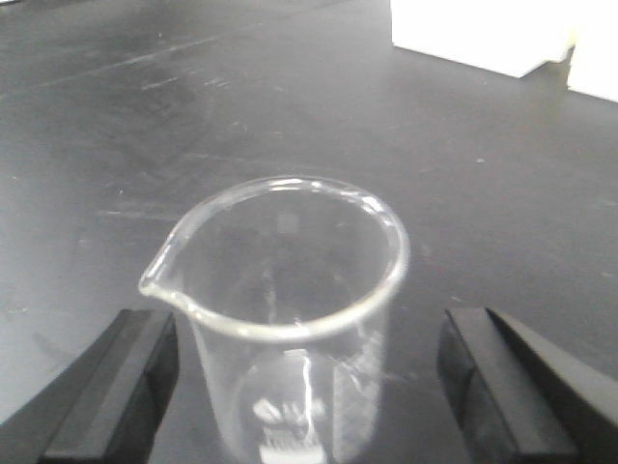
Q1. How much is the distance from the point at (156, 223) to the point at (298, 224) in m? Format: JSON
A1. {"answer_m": 0.070}

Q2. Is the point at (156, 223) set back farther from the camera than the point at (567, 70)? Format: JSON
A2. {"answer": false}

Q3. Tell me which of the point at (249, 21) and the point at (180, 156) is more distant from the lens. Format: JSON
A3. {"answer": "point at (249, 21)"}

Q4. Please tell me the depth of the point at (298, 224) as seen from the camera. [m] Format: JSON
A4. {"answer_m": 0.230}

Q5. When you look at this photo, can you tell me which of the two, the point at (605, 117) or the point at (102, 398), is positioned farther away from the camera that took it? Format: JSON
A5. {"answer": "point at (605, 117)"}

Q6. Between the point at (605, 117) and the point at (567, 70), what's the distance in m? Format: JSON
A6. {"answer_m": 0.082}

